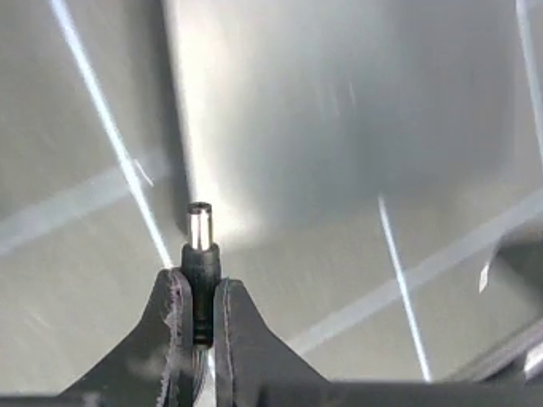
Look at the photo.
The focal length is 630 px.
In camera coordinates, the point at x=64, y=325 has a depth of 24.3 centimeters.
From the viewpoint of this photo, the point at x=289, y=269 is 28.6 centimeters away.
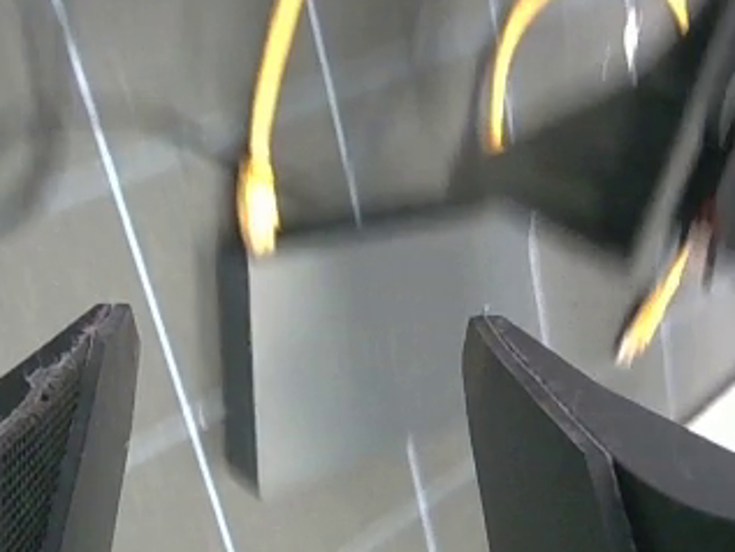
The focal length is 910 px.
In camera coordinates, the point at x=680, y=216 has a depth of 30.2 centimeters.
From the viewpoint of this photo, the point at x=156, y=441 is 36.6 centimeters away.
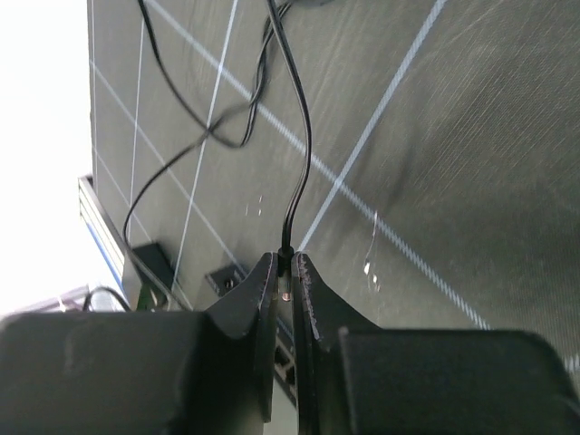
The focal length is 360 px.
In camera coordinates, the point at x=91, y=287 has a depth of 65.0 centimeters.
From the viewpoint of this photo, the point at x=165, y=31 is 23.5 centimeters away.
